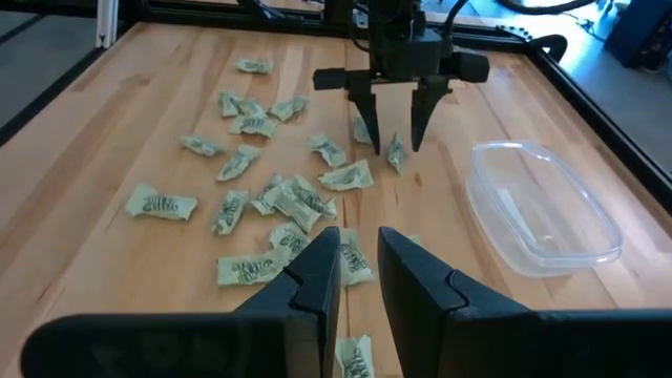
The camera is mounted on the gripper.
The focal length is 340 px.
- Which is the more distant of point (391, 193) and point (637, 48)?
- Point (637, 48)
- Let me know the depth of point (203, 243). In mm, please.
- 295 mm
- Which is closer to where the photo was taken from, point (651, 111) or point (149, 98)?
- Point (149, 98)
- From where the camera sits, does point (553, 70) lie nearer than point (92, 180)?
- No
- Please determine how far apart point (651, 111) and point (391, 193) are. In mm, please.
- 2866 mm
